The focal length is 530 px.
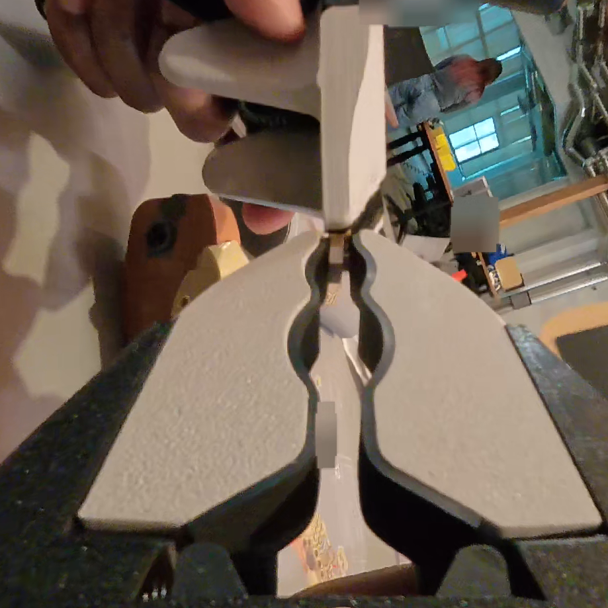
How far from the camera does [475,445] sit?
0.241 ft

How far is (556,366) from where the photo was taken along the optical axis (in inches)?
3.36

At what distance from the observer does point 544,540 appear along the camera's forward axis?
6.2 centimetres

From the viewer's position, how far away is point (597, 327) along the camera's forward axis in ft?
2.045

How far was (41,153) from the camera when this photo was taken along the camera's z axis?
0.196m

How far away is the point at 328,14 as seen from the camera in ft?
0.423

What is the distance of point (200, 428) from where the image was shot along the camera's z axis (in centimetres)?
7.8

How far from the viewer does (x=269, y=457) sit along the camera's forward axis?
2.87 inches

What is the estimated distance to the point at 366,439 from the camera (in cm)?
7.5
